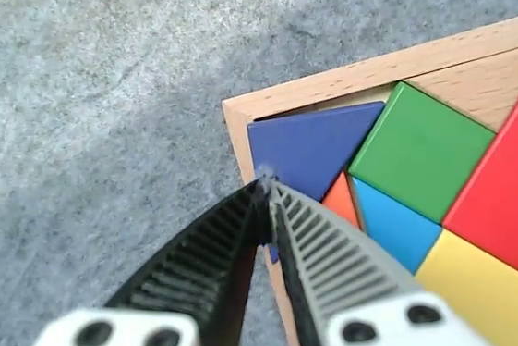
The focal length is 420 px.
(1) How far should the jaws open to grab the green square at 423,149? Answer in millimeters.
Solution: 34 millimeters
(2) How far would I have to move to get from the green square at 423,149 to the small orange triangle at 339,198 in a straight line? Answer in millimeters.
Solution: 32 millimeters
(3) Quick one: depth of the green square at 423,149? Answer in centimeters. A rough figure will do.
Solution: 14 centimeters
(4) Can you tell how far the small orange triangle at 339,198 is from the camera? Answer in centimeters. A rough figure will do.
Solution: 14 centimeters
